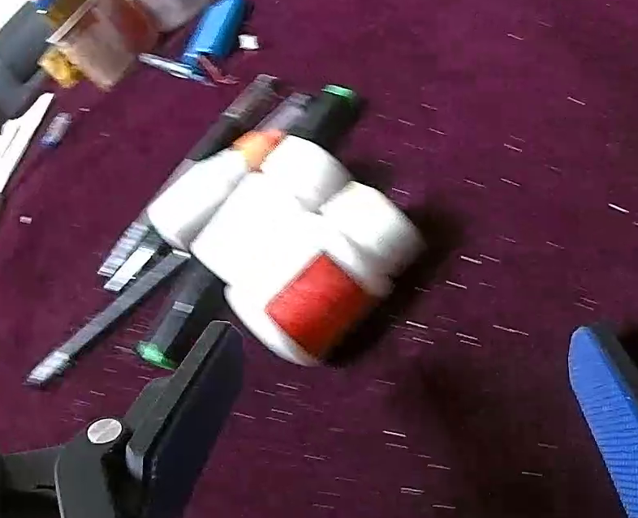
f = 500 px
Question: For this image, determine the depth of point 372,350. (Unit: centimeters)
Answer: 16.0 cm

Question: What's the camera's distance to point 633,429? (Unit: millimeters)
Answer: 71 mm

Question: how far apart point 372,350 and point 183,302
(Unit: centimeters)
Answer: 8.7 cm

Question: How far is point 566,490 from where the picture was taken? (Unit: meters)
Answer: 0.107 m

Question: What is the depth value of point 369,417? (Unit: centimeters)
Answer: 14.9 cm

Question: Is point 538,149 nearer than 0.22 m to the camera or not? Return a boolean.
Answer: true

